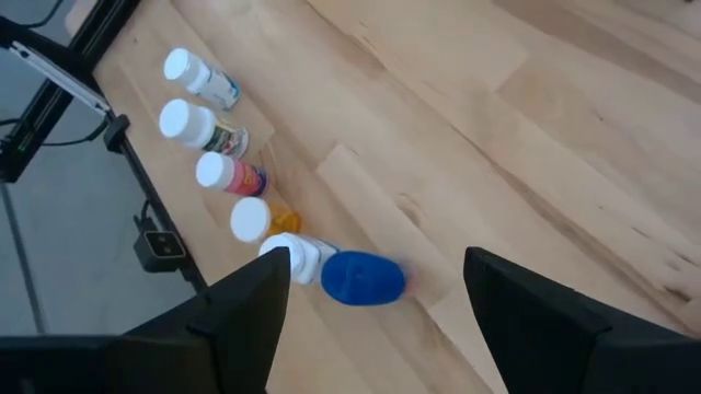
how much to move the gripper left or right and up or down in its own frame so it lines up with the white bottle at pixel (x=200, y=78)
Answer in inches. 7.3 inches to the left, 1.7 inches up
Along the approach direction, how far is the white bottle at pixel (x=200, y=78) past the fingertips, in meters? about 0.345 meters
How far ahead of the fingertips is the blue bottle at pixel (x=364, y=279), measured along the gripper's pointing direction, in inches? about 5.1 inches
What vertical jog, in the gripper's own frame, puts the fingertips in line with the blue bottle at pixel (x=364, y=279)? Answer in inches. 3.7 inches down
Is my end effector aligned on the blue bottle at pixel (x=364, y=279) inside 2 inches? no
